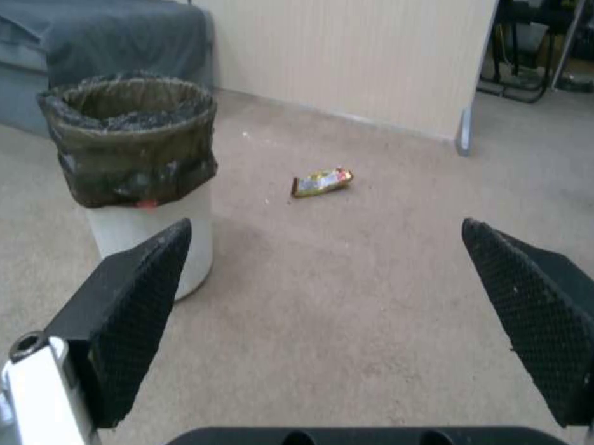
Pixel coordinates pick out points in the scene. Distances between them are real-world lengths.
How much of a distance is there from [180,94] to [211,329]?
1.133 ft

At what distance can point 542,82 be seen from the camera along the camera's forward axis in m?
2.54

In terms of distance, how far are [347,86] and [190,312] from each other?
1.18 meters

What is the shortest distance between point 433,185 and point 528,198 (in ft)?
1.01

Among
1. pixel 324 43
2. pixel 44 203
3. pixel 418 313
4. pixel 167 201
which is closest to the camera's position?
pixel 167 201

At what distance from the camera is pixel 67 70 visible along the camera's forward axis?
3.021ft

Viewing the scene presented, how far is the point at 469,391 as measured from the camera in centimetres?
47.7

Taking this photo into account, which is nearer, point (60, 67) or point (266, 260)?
point (266, 260)

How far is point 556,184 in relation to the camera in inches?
43.69

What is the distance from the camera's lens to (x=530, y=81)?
2.64 m

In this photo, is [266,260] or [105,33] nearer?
[266,260]

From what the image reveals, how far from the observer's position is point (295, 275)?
648mm

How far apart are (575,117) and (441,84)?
1288 millimetres

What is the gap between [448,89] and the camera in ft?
4.37

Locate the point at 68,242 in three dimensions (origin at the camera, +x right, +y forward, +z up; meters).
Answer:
(-0.495, 0.676, -0.032)

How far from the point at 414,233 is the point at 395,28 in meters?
0.83

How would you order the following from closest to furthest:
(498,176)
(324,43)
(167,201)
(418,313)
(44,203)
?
(167,201), (418,313), (44,203), (498,176), (324,43)

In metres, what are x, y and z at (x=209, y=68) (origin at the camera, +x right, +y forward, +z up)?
(-0.448, 1.605, 0.591)

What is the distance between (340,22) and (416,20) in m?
0.32

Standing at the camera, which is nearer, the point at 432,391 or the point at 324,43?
the point at 432,391

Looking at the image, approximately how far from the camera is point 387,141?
1.31m

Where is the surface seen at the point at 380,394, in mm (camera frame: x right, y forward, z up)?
(126, 465, -195)

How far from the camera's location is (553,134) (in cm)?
159.5
